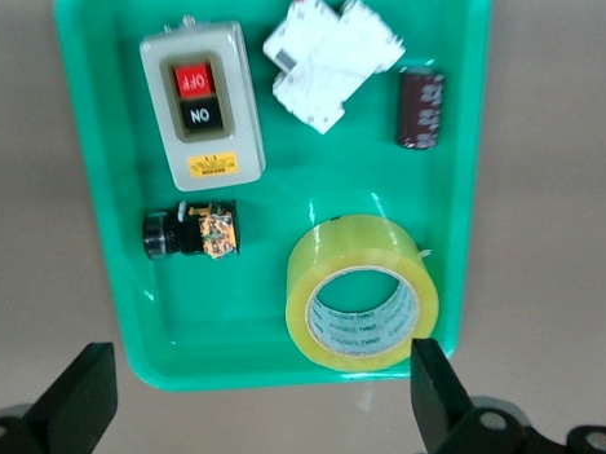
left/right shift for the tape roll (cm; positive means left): -6.5
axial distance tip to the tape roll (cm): 24.6
